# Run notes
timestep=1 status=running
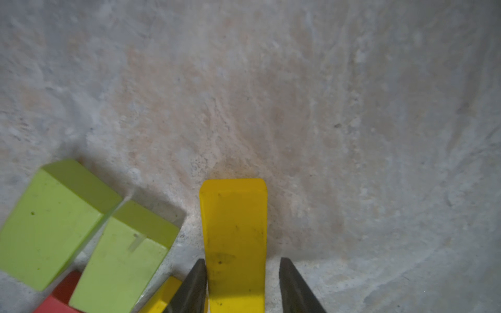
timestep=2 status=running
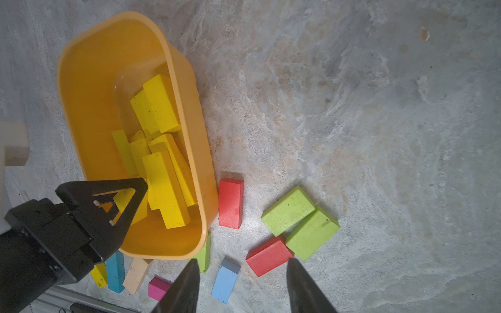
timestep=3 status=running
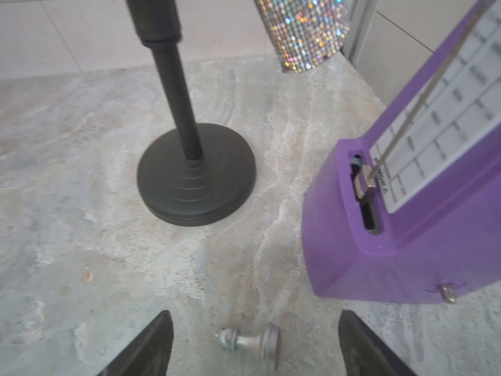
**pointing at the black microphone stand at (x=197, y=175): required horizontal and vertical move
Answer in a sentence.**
I'd say 5.7 cm left and 1.7 cm up.

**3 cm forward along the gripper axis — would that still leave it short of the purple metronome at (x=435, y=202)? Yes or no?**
No

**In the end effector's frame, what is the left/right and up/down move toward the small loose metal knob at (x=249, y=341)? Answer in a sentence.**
Adjust 0.5 cm left and 4.8 cm down.

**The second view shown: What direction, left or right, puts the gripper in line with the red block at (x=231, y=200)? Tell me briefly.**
Should be left.

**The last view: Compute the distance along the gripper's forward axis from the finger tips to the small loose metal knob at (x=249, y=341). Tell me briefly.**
The small loose metal knob at (x=249, y=341): 1.8 cm.

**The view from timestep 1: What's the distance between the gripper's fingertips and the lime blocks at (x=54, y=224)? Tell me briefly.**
9.1 cm from the fingertips.

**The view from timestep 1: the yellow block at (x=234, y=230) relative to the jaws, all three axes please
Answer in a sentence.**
0.5 cm left, 2.8 cm up and 0.5 cm back to get there.

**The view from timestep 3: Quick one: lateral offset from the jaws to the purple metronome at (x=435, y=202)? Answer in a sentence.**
It's 7.2 cm right.

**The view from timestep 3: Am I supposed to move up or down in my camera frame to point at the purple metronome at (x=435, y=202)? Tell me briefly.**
Direction: up.

